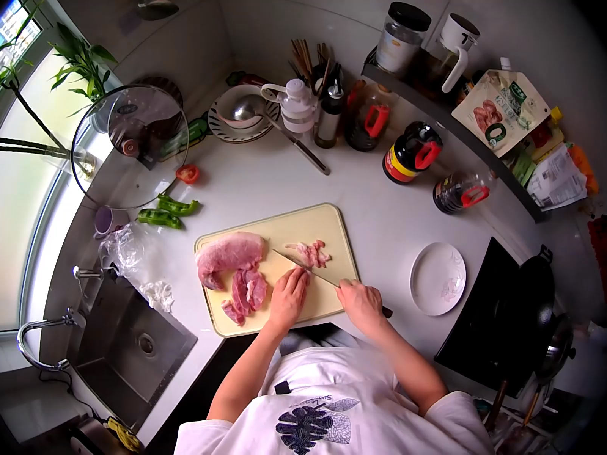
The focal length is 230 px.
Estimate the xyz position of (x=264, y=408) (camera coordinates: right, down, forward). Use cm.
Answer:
(-5.4, 27.3, 27.1)

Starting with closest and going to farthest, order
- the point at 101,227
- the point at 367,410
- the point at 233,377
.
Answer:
the point at 367,410, the point at 233,377, the point at 101,227

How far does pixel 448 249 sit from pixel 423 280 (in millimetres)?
117

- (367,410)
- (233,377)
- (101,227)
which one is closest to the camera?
(367,410)

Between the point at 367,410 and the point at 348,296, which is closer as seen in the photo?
the point at 367,410

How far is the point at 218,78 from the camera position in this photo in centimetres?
65.0

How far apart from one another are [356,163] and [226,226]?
401 mm

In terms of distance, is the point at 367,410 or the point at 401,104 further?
the point at 401,104

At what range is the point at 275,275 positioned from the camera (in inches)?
21.91

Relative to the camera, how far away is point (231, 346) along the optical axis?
0.60m

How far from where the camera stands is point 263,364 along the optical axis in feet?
1.38

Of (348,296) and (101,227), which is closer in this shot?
(348,296)

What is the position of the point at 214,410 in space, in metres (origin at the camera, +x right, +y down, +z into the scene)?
(-0.150, 0.324, 0.294)

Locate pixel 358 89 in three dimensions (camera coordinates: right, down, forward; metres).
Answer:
(0.133, -0.321, 0.468)

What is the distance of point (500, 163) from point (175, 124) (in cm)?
85.5

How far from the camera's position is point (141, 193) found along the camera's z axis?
611 millimetres

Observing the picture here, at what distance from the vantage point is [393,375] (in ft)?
1.28

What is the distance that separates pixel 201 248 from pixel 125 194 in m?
0.33

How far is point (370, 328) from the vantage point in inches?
15.79

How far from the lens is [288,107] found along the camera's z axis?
1.471ft

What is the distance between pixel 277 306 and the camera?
1.671 feet

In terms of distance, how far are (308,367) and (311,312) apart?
0.16 meters

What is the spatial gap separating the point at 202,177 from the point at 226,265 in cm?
26.0
